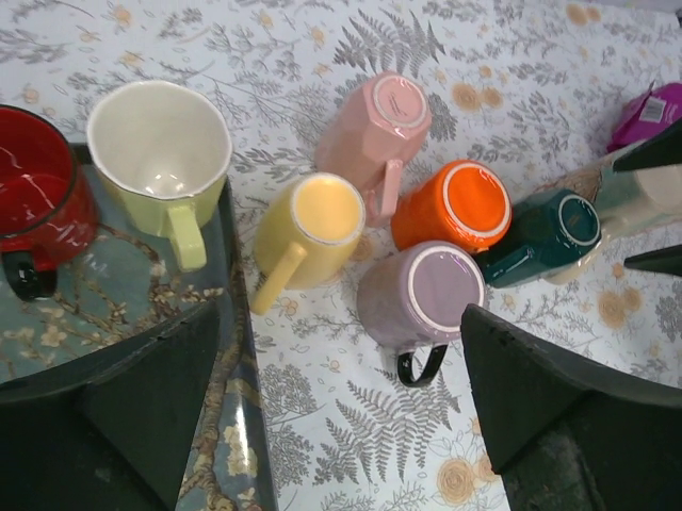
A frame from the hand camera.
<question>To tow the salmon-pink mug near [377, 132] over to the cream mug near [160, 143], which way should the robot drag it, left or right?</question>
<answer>left</answer>
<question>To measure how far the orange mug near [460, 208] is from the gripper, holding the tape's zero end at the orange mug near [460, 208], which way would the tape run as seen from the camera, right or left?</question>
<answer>left</answer>
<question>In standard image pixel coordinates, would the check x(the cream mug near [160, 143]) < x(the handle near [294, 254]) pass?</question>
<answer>yes</answer>
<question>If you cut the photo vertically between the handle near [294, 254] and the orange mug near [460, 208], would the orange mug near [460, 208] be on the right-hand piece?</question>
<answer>yes</answer>
